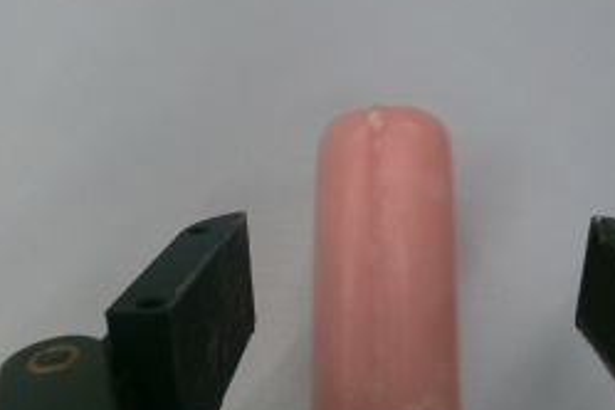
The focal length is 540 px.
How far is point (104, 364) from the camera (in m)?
0.072
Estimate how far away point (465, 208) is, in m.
0.165
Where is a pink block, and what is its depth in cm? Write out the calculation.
Pixel: (391, 297)
Endpoints: (314, 296), (455, 296)
Apparent span = 455 - 314 = 141 px
Actual span ≈ 2.9 cm
Distance from the camera = focal length * actual span / apparent span = 540 * 2.9 / 141 = 11.1 cm
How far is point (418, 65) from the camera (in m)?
0.174
